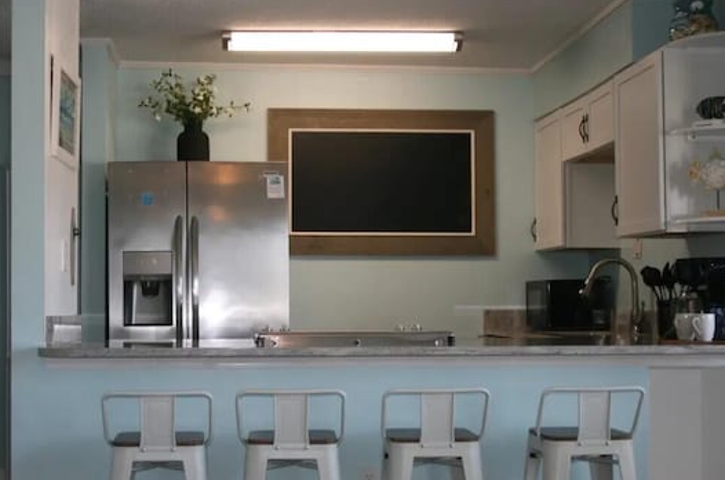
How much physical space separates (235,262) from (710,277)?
231 cm

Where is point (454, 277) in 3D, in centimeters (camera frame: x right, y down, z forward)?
(53, 22, 633)

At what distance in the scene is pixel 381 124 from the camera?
6269 millimetres

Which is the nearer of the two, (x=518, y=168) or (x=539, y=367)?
(x=539, y=367)

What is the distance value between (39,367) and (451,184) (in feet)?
9.69

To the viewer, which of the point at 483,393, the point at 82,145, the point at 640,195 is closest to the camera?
the point at 483,393

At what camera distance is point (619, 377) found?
417cm

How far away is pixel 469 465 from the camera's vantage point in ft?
12.1

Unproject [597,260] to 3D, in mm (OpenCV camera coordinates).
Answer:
(1342, 114, 6317)

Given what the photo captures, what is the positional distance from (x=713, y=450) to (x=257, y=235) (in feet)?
7.89

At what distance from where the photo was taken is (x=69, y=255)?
4509 mm

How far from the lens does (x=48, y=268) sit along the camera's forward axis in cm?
411

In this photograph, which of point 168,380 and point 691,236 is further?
point 691,236

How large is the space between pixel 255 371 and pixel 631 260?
2237mm

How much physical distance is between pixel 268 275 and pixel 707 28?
2.39 metres

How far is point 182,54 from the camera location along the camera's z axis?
5996 millimetres

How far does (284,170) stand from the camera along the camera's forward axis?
5.62m

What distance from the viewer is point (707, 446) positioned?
4.47m

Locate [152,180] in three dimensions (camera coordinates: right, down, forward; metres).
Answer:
(-1.06, -0.30, 5.56)

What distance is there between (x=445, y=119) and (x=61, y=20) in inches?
102

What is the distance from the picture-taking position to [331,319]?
6278 millimetres

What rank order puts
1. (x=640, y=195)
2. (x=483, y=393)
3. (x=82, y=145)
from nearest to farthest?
(x=483, y=393), (x=640, y=195), (x=82, y=145)

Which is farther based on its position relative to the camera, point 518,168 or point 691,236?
point 518,168
